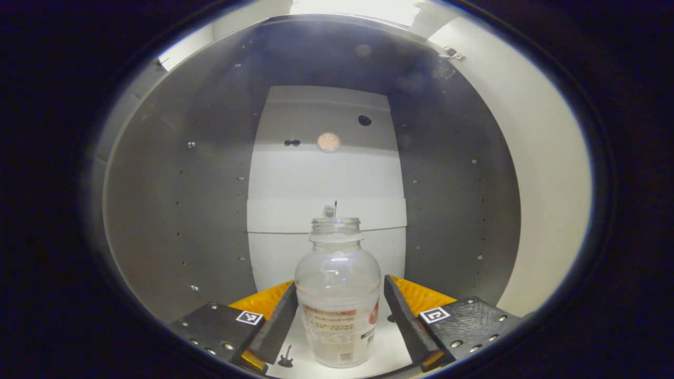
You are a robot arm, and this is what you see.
how much further back is the point at [319, 146] compared to the point at [455, 99]
(1) 20 cm
(2) 10 cm
(1)
Taking 60 cm as the threshold, is the point at [314, 107] beyond it from the camera?
(1) Yes
(2) No
(2)
Depth estimate for the point at [458, 256], please.
(1) 10 cm
(2) 6 cm
(3) 20 cm
(4) 3 cm
(3)
What's the distance from my viewpoint to the point at [278, 88]?
(1) 39 cm
(2) 73 cm
(3) 138 cm
(1)
